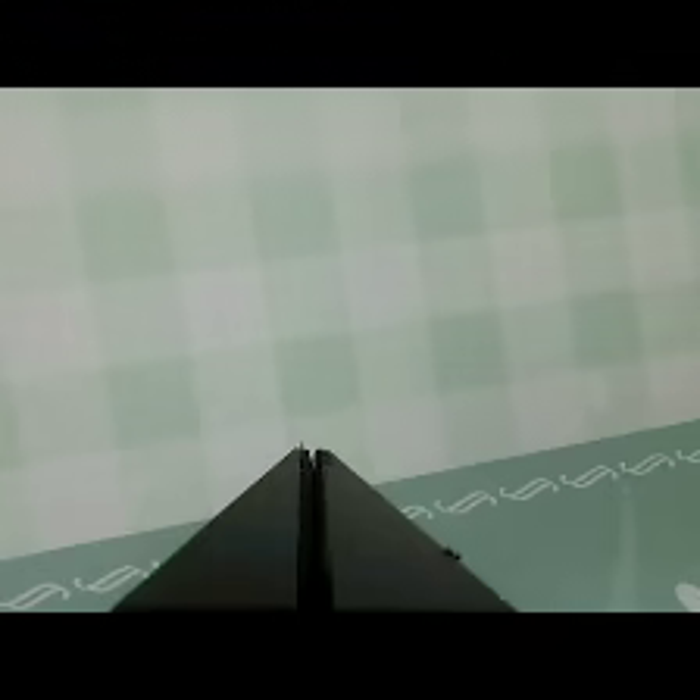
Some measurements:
Operator: What depth would a depth sensor at the camera report for point x=367, y=204?
Robot: It's roughly 0.364 m from the lens.
Operator: From where this photo was taken, how far away is point x=648, y=417?
Robot: Somewhere near 0.399 m.
Operator: What distance is point x=410, y=145 from the camera at?
Robot: Looks like 0.368 m.
Operator: Could you tell me how far apart point x=523, y=404 and point x=642, y=389 really are?
Robot: Close to 0.069 m.
Operator: Taking depth into account, what's the distance between point x=648, y=417 and point x=442, y=514?
Robot: About 0.125 m.
Operator: dist point x=460, y=373 to point x=367, y=204?
Robot: Around 0.095 m, point to point.
